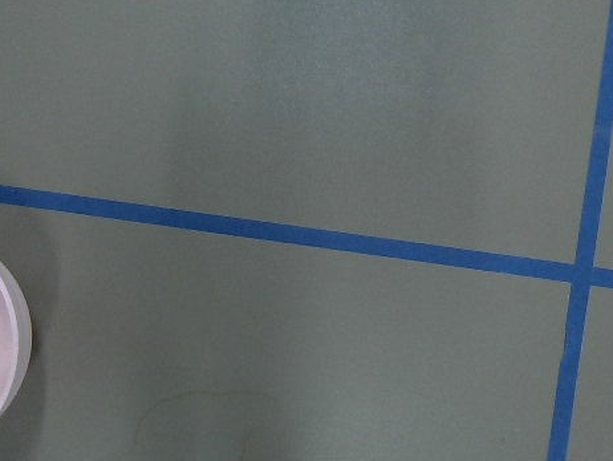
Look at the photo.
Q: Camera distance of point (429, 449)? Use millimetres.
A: roughly 334 millimetres
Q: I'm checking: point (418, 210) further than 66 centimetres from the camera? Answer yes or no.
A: no
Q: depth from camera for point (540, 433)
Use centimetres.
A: roughly 33.4 centimetres
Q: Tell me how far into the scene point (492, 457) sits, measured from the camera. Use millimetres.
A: roughly 334 millimetres
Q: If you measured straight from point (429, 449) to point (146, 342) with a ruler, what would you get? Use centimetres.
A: roughly 16.6 centimetres
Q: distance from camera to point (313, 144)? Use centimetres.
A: roughly 34.0 centimetres
